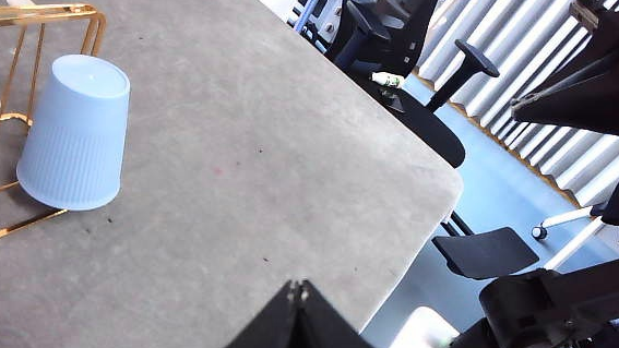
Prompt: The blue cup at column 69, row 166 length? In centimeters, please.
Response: My estimate is 12.5 cm.

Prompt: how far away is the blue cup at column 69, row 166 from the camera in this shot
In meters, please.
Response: 0.386 m or so.

